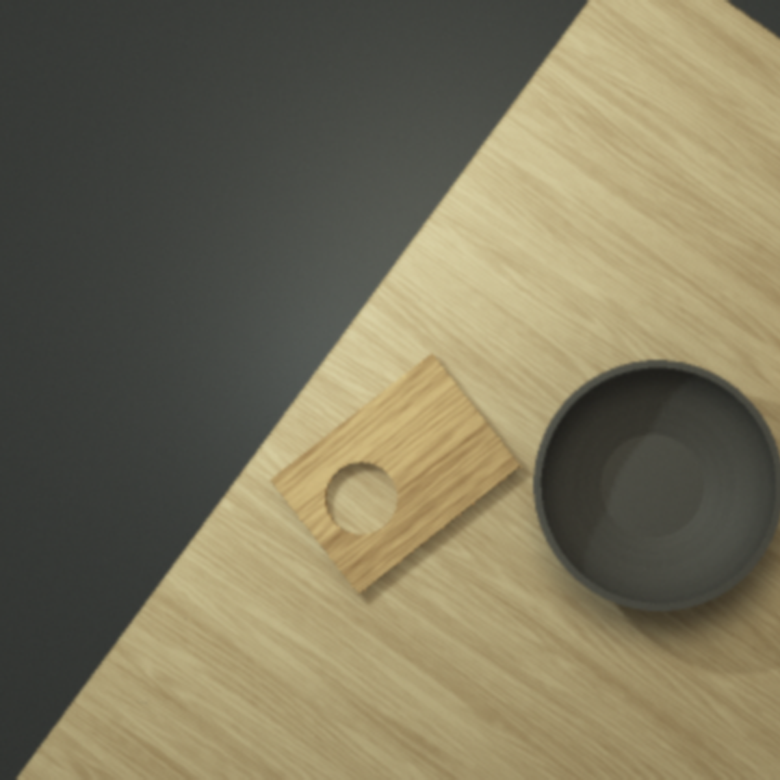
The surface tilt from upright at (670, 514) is 90°.
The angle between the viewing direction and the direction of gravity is 6°.
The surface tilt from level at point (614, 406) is 38°.
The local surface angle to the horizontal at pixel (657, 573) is 36°.
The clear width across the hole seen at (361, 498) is 5 centimeters.
